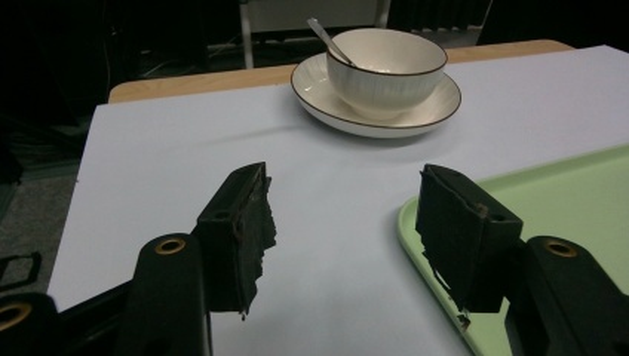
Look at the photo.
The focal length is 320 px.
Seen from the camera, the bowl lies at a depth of 27.6 centimetres.
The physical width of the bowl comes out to 10.3 centimetres.
